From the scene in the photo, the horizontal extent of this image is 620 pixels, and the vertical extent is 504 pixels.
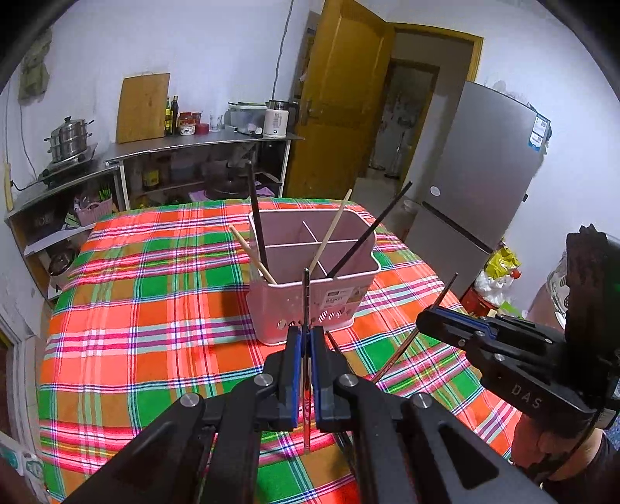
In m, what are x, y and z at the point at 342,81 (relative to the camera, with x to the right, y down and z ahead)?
(0.258, -1.403, 1.337)

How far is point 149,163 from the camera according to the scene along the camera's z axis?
1126 millimetres

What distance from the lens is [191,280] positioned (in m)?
0.34

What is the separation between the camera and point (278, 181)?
1.57 meters

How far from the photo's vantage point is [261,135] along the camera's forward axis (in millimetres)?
1257

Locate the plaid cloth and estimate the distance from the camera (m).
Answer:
(155,310), 0.287 m

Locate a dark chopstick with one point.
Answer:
[306, 295]

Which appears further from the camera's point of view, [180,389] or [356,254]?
[356,254]

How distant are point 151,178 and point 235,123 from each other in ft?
2.18

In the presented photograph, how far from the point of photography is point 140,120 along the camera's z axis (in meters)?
0.96

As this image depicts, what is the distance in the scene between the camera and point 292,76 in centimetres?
141.5

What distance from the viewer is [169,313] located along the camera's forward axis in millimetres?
291

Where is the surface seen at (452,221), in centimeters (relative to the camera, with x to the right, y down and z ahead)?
(76.7, -26.4, 107.9)

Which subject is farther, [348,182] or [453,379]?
[348,182]

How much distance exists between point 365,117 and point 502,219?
1453 millimetres

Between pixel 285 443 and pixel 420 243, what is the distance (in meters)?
1.31

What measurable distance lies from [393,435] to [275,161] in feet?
5.74

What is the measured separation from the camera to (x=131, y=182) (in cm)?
109.6

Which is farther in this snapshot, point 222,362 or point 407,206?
point 407,206
